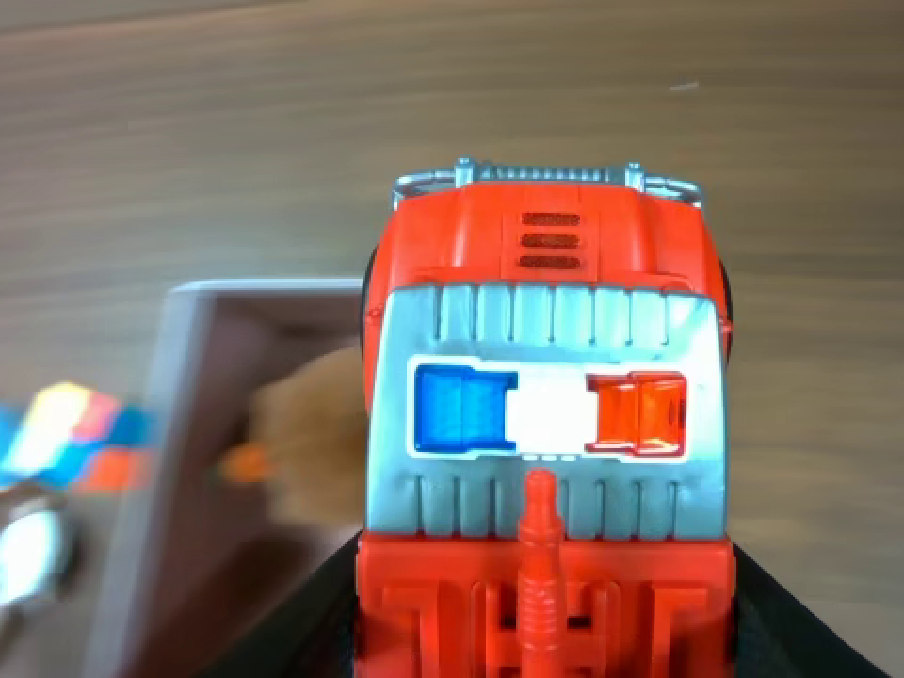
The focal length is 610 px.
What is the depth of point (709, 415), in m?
0.07
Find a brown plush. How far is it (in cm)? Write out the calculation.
Pixel: (309, 424)
Opposite edges: (307, 364), (307, 524)
Size in the image = 524 - 364 = 160 px
Actual size ~ 7.7 cm
Distance = focal length * actual size / size in the image = 610 * 7.7 / 160 = 29.4 cm
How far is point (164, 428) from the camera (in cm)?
29.2
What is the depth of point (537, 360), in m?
0.07
